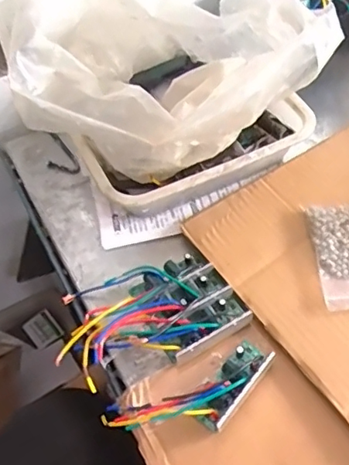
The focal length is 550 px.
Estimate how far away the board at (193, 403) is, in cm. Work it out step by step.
Edge pixels: (120, 428), (274, 352)
Actual size: about 14.3 cm
Apparent size = sqrt((274 - 120)^2 + (428 - 352)^2) = 172 px
Distance from the camera = focal length * actual size / apparent size = 550 * 14.3 / 172 = 45.7 cm
